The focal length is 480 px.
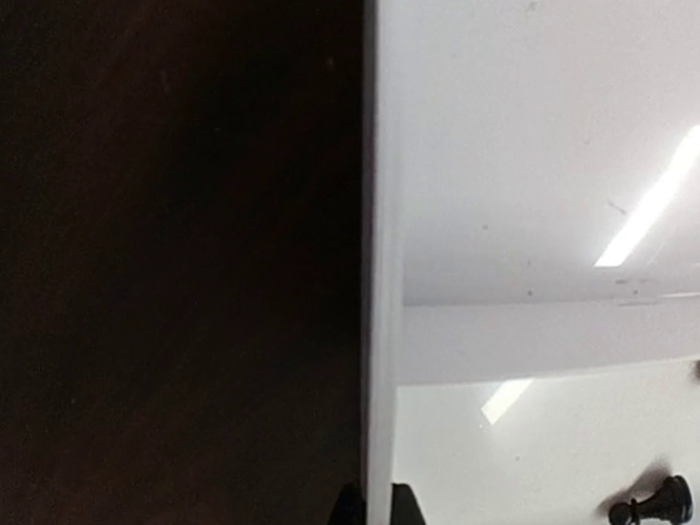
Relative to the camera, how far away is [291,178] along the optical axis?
110mm

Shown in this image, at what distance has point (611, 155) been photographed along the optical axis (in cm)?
9.1

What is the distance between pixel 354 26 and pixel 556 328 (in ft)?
0.264

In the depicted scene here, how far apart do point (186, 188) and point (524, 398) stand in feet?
0.313

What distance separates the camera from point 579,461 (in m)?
0.113

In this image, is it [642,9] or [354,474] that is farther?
[354,474]

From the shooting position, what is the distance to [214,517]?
0.154 m

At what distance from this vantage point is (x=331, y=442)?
5.43 inches

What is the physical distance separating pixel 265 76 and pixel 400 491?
9.3cm

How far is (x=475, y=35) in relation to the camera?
0.083m

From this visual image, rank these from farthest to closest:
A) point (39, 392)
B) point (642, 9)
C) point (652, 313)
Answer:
point (39, 392)
point (652, 313)
point (642, 9)

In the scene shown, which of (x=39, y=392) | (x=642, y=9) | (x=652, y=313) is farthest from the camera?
(x=39, y=392)

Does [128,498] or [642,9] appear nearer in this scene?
[642,9]

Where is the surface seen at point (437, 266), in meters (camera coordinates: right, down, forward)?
(0.018, 0.001, 0.100)

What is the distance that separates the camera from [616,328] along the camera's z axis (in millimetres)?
100

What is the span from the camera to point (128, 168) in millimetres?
110

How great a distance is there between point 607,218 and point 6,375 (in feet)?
0.612

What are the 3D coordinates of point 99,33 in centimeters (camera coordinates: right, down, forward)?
(-6.2, -5.5, 9.8)

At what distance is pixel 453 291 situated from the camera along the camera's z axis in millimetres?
102

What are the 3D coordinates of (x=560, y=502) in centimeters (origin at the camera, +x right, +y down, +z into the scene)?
(6.0, 6.9, 11.7)

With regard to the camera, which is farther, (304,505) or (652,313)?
(304,505)

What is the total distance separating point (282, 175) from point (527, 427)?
8.5cm

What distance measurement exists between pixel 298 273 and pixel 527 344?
57mm
